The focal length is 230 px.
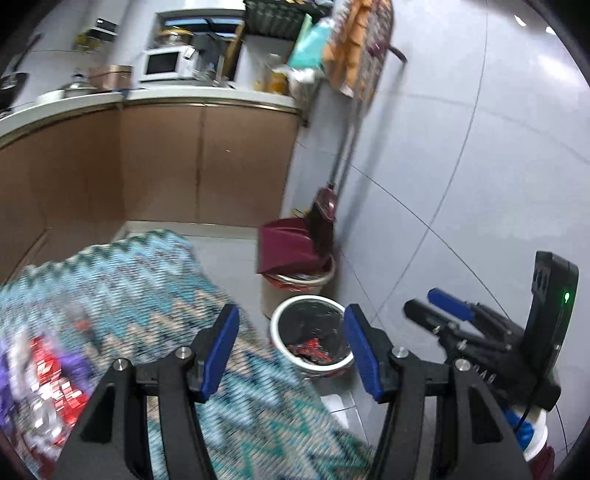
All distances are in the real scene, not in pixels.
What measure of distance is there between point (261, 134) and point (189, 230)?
2.153 feet

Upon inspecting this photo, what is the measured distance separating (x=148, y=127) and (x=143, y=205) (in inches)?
16.81

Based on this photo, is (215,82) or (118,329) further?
(215,82)

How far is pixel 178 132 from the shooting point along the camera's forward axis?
2.807 ft

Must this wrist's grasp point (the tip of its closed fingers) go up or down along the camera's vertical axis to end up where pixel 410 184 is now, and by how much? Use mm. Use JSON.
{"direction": "up", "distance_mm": 197}

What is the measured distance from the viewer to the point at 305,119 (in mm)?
864

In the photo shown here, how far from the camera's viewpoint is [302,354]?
0.657 m

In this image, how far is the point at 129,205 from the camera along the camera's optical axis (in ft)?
3.274

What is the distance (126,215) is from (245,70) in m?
1.176

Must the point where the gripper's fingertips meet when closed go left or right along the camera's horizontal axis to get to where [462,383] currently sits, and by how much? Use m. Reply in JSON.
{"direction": "right", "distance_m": 0.061}

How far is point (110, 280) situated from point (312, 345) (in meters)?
0.611

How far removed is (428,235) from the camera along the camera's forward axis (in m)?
0.449

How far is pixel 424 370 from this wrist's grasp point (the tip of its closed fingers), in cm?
8.4

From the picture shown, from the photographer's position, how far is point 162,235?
42.8cm

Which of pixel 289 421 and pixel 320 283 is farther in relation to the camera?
pixel 320 283

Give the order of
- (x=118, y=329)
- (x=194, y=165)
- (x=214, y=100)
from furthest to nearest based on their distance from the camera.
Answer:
(x=194, y=165) > (x=214, y=100) > (x=118, y=329)

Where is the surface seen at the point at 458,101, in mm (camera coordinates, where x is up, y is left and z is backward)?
(323, -368, -314)

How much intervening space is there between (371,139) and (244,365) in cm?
72.9

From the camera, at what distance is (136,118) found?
2.460ft

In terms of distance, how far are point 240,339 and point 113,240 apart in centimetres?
106.3

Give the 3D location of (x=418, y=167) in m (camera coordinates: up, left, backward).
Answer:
(0.201, -0.313, -0.472)

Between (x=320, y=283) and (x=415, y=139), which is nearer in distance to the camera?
(x=415, y=139)

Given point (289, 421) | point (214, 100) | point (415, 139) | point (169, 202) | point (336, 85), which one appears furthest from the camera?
point (169, 202)

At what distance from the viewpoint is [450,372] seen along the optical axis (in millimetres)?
61

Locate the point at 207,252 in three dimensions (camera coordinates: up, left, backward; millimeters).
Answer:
(-19, 446, -1141)

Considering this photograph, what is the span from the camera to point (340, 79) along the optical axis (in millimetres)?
646

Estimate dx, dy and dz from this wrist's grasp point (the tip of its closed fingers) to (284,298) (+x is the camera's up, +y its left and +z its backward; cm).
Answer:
(-13.5, 2.4, -63.5)
